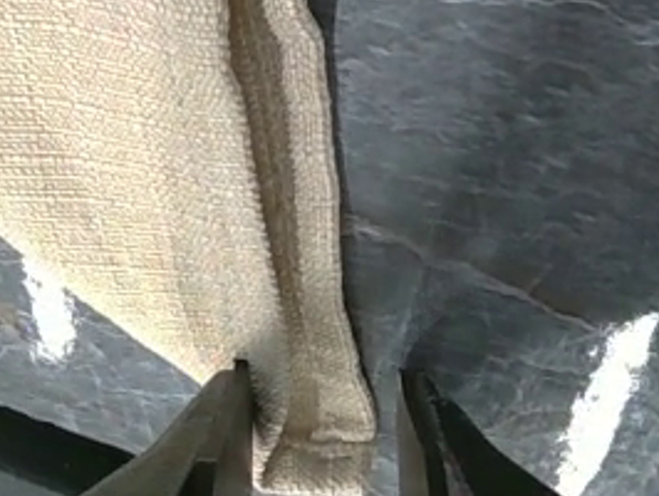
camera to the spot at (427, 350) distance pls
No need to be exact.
0.14 meters
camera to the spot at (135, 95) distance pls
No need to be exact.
0.13 meters
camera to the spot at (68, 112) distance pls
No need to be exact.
0.13 meters
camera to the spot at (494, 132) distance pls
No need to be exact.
0.12 meters
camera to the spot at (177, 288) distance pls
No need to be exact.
0.15 meters
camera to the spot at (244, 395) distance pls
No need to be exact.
0.13 meters
